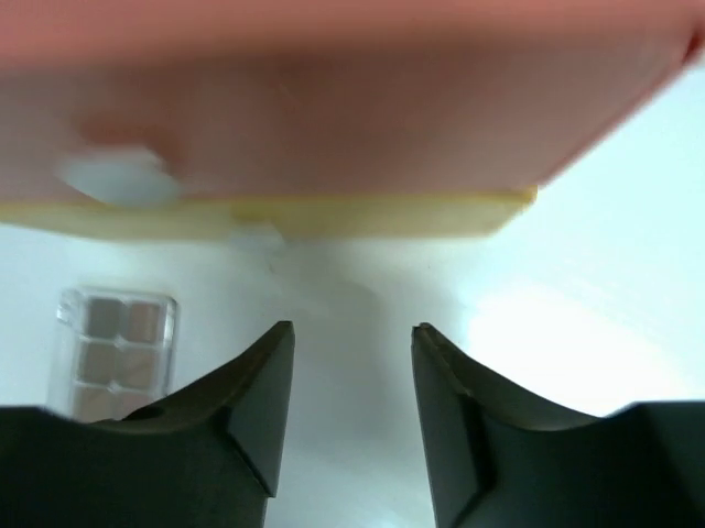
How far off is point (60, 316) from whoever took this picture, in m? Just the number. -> 0.207
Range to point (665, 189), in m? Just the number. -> 0.179
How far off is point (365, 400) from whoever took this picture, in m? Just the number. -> 0.187
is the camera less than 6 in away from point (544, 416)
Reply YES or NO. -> YES
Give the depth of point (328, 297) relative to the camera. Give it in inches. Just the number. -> 7.6
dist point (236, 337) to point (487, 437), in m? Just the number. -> 0.150
